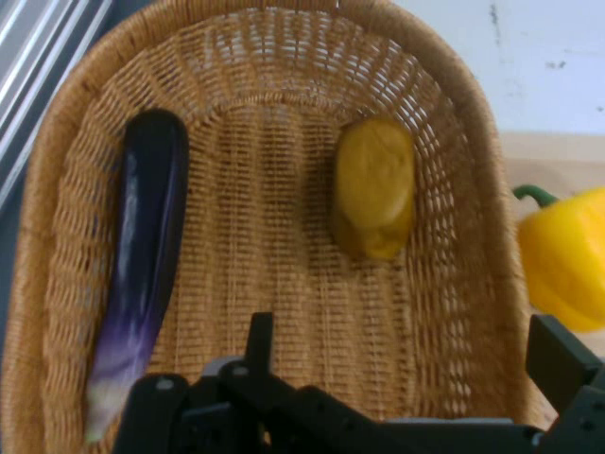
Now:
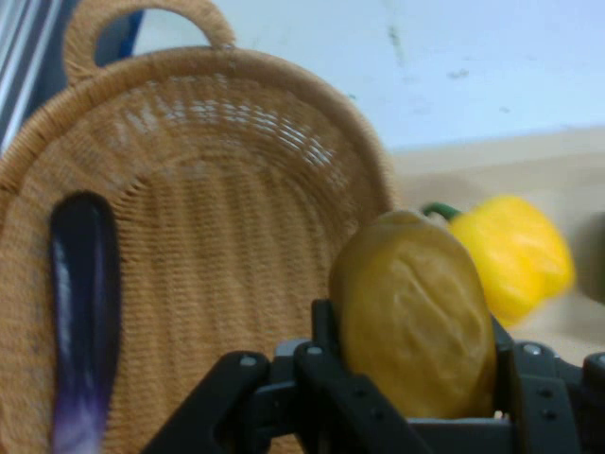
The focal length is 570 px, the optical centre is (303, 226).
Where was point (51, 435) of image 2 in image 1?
[91, 358]
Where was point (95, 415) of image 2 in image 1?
[142, 345]
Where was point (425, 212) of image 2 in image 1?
[518, 194]
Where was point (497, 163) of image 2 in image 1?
[590, 159]
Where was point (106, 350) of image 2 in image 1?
[164, 277]
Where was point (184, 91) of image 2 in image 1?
[281, 25]
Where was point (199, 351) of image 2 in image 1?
[254, 299]
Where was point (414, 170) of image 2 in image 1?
[503, 152]
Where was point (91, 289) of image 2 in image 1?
[158, 211]
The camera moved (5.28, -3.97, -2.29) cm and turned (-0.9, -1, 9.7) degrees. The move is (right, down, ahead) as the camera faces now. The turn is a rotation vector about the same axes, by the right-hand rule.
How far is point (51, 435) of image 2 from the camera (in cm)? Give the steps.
Same point in image 1: (91, 358)
Lens distortion: small
Without the rotation = (91, 358) rotated by (0.9, 1, -9.7) degrees = (127, 380)
Parallax in x = 127 - 51 = 76 px
Pixels from centre = 127 - 303 = -176 px
Depth = (focal length × move right - pixels from centre × move ahead) / parallax = (570 × 5.28 - (-176) × (-2.29)) / 76 = (3009.6 - 403.04) / 76 = 2606.56 / 76 = 34.3 cm
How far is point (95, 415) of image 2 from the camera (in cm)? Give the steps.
Same point in image 1: (142, 345)
Lens distortion: small
Without the rotation = (142, 345) rotated by (0.9, 1, -9.7) degrees = (175, 360)
Parallax in x = 175 - 95 = 80 px
Pixels from centre = 175 - 303 = -128 px
Depth = (focal length × move right - pixels from centre × move ahead) / parallax = (570 × 5.28 - (-128) × (-2.29)) / 80 = (3009.6 - 293.12) / 80 = 2716.48 / 80 = 34.0 cm
